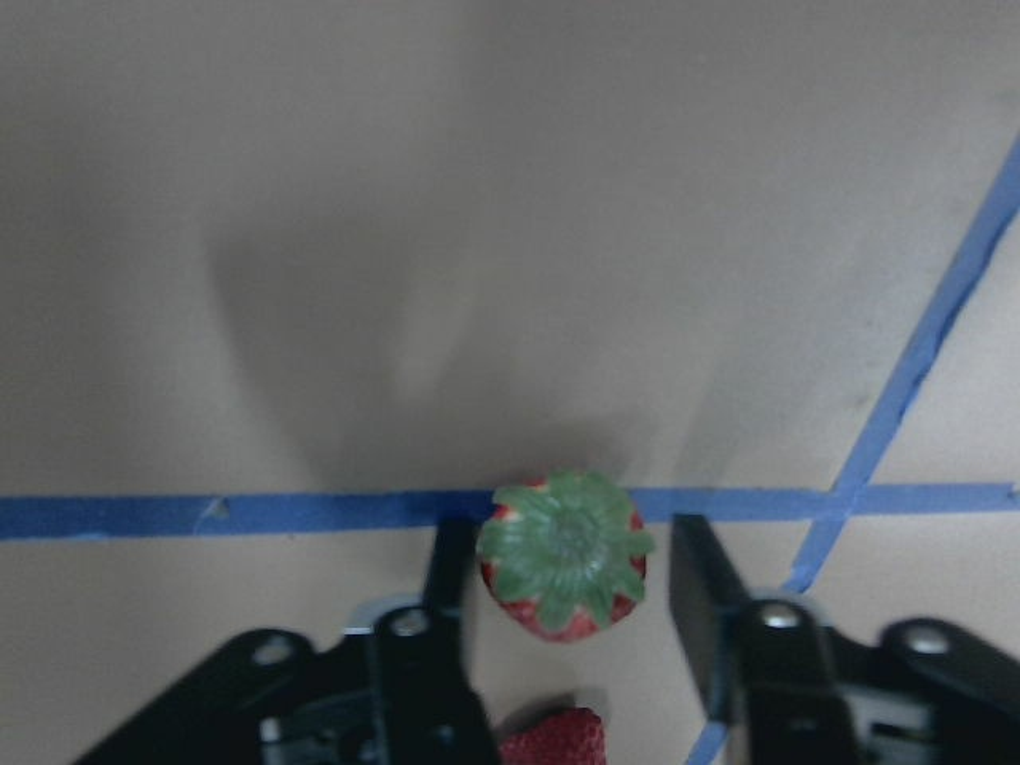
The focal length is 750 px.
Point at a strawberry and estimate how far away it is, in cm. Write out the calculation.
Pixel: (564, 542)
Edge pixels: (484, 582), (643, 529)
Size in the image = √((643 - 484)² + (582 - 529)²) = 168 px
Actual size ≈ 3.0 cm
Distance from the camera = focal length × actual size / size in the image = 750 × 3.0 / 168 = 13.4 cm
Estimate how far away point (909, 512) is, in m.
0.187
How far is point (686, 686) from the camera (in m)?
0.204
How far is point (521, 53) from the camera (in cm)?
10.5
